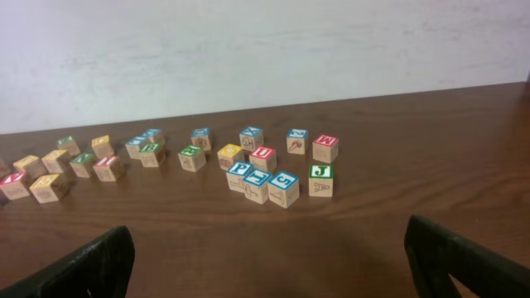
From the fingertips, how far forward (along the gripper axis) is the green block located at 320,172?
Answer: 23.0 centimetres.
I need the approach-axis distance from the fingertips to the yellow block located at 230,149.
Answer: 30.8 centimetres.
Does the yellow block located at 230,149 lie on the left-hand or right-hand side of the gripper?
Answer: Left.
Tell me if the green block located at 320,172 is further right than the fingers. True or false?
Answer: True.
